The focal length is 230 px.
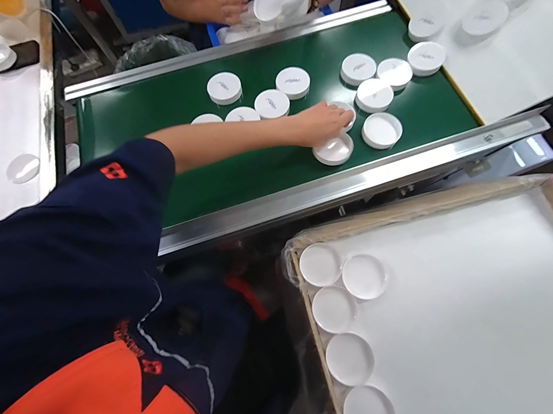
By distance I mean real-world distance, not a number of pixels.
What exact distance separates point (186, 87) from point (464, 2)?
2.273 feet

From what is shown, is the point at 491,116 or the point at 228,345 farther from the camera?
the point at 491,116

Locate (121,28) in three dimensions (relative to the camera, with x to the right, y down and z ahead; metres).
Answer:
(-1.006, -1.165, 1.515)

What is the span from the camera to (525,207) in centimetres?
40.3

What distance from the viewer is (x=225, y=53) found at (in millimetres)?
604

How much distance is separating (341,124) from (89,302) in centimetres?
45.2

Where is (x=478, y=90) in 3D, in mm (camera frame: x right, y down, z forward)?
(444, -256, 511)

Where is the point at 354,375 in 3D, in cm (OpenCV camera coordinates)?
(13.1, 28.5, 39.2)

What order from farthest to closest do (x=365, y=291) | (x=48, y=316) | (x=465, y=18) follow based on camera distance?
(x=465, y=18) > (x=365, y=291) > (x=48, y=316)

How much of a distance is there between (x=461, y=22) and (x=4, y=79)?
3.906ft

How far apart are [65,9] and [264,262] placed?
1675mm

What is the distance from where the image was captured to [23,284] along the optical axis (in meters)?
0.168

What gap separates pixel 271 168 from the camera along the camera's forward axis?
1.615ft

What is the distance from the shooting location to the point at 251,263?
1.062 m

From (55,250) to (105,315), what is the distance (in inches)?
3.24

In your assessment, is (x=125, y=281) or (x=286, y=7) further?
(x=286, y=7)

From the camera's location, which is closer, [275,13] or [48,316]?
[48,316]

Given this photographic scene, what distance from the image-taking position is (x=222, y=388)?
0.309m

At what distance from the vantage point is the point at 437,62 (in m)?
0.530

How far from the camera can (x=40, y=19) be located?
25.30 inches

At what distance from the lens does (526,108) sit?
0.467 m

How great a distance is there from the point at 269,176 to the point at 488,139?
1.540 ft

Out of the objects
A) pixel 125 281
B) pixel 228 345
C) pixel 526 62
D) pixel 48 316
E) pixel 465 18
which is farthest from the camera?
pixel 465 18
